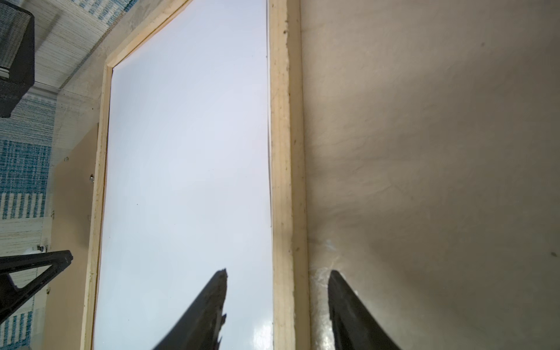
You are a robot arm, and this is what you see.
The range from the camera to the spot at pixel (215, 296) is 7.9 cm.
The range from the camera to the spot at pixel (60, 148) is 51.1 cm.
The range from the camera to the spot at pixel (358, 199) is 11.5 cm.
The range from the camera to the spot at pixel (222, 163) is 16.5 cm.
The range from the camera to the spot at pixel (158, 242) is 20.6 cm.
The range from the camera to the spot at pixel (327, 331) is 11.8 cm.
